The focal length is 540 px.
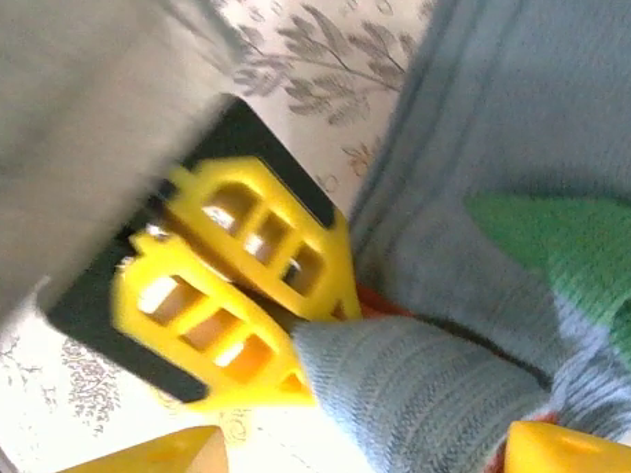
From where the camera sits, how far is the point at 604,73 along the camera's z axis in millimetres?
118

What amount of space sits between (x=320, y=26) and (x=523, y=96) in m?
0.081

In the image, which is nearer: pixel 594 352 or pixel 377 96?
pixel 594 352

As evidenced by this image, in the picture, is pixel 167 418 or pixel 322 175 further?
pixel 167 418

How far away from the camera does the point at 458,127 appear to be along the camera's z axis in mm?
141

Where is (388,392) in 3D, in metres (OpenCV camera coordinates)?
(0.014, 0.031, 0.105)

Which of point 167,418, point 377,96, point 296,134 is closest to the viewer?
point 377,96

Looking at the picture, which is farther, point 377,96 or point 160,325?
point 377,96

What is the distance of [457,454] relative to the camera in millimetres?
91

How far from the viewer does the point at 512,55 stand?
13.4 centimetres

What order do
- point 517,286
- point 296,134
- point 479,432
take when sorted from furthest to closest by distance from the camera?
point 296,134
point 517,286
point 479,432

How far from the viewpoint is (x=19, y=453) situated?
1.014 ft

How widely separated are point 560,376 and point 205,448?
0.239 feet

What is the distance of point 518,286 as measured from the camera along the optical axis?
0.115 m

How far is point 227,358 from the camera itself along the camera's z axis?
121 millimetres

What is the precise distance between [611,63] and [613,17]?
0.012 meters

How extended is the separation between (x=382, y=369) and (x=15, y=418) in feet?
0.938

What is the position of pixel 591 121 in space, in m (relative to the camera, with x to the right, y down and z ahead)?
(0.063, -0.026, 0.117)

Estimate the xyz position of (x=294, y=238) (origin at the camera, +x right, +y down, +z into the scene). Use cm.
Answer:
(-0.4, 0.1, 12.3)

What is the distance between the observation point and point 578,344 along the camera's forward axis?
0.105 meters

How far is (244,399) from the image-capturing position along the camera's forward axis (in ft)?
0.397

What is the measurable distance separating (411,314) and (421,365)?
0.103 ft

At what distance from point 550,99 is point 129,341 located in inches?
4.25
